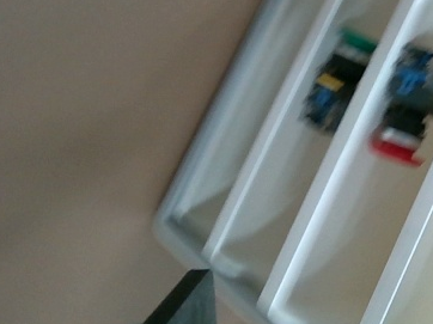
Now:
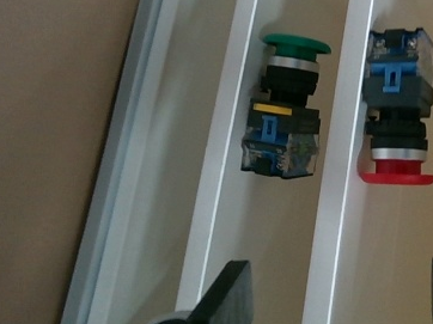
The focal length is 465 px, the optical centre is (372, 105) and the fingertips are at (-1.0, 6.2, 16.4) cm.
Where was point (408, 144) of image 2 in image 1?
[406, 135]
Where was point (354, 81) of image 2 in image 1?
[377, 79]
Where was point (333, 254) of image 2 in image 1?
[324, 193]
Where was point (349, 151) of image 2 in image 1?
[354, 129]
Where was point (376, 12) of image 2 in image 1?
[416, 32]
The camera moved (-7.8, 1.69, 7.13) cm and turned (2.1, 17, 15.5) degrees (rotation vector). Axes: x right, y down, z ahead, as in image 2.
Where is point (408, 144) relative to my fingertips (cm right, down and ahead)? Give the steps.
Same point in image 1: (406, 135)
Lens distortion: small
With the camera's turn undone = (406, 135) rotated by (-2.1, -17, -15.5) degrees = (277, 161)
Disparity in x = 277 - 408 = -131 px
Pixels from centre = 277 - 372 = -95 px
Depth = (focal length * move right - pixels from centre * move ahead) / disparity = (465 * (-7.8) - (-95) * 7.13) / (-131) = (-3627 - (-677.35)) / (-131) = -2949.65 / (-131) = 22.5 cm
Right of the camera = (x - centre x) * depth / focal length = (408 - 372) * 22.5 / 465 = 1.7 cm
Down from the camera = (y - centre y) * depth / focal length = (144 - 105) * 22.5 / 465 = 1.9 cm
Offset = (right, down, depth) - fingertips = (1.7, 1.9, 22.5) - (-1.0, 6.2, 16.4) = (2.7, -4.3, 6.1) cm
Between the fingers? no
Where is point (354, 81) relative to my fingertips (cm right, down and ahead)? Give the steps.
Same point in image 1: (377, 79)
Lens distortion: small
With the camera's turn undone = (377, 79) rotated by (-2.1, -17, -15.5) degrees = (232, 114)
Disparity in x = 232 - 354 = -122 px
Pixels from centre = 232 - 372 = -140 px
Depth = (focal length * move right - pixels from centre * move ahead) / disparity = (465 * (-7.8) - (-140) * 7.13) / (-122) = (-3627 - (-998.2)) / (-122) = -2628.8 / (-122) = 21.5 cm
Right of the camera = (x - centre x) * depth / focal length = (354 - 372) * 21.5 / 465 = -0.8 cm
Down from the camera = (y - centre y) * depth / focal length = (81 - 105) * 21.5 / 465 = -1.1 cm
Offset = (right, down, depth) - fingertips = (-0.8, -1.1, 21.5) - (-1.0, 6.2, 16.4) = (0.2, -7.3, 5.1) cm
Between the fingers? no
